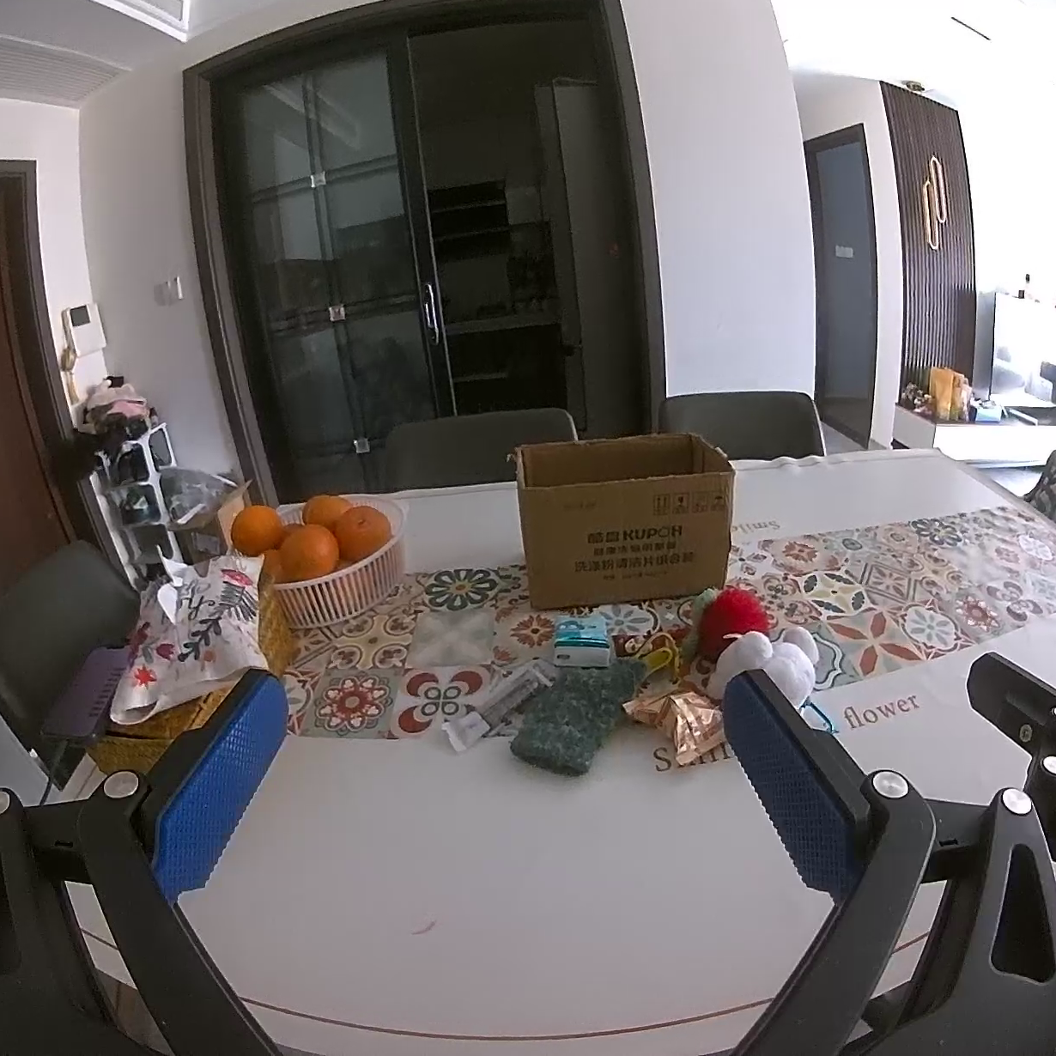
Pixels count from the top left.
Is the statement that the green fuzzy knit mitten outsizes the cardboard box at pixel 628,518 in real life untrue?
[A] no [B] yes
[B]
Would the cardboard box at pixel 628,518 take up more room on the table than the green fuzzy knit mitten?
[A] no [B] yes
[B]
